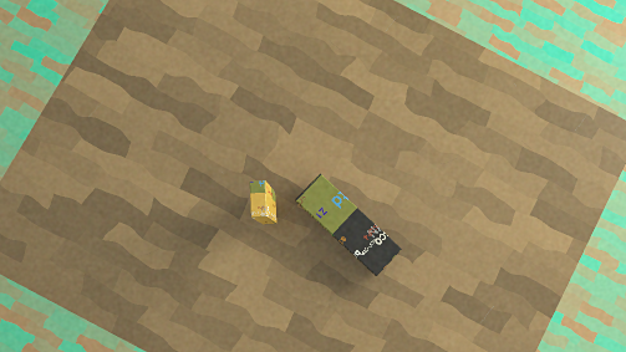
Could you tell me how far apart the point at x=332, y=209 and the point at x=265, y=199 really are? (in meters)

0.071

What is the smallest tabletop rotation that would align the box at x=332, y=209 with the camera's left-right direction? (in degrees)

44

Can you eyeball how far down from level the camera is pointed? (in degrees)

80

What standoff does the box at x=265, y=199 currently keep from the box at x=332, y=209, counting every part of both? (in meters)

0.021

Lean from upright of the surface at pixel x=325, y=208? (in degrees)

90

